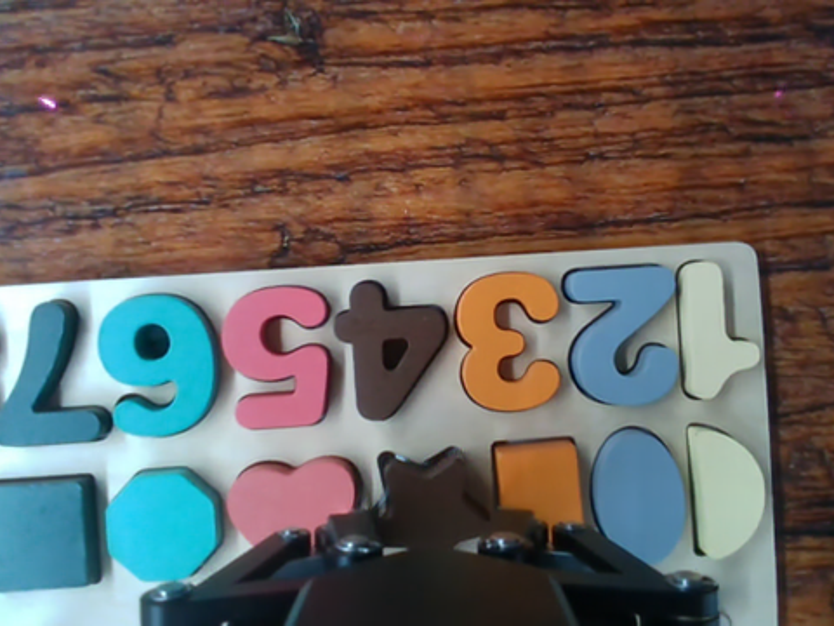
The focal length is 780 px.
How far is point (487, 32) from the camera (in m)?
0.27
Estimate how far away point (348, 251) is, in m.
0.27
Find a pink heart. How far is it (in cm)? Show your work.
Pixel: (282, 498)
Opposite edges: (228, 507), (357, 487)
Span in the image = sqrt((357 - 228)^2 + (507 - 487)^2) = 131 px
Physical span ≈ 4.0 cm
Distance from the camera = focal length * physical span / span in the image = 780 * 4.0 / 131 = 23.8 cm
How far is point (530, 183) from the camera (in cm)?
27.0
